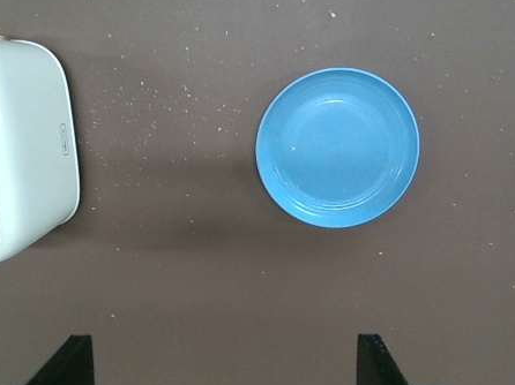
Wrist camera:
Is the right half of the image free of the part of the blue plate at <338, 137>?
No
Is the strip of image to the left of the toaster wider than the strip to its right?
No
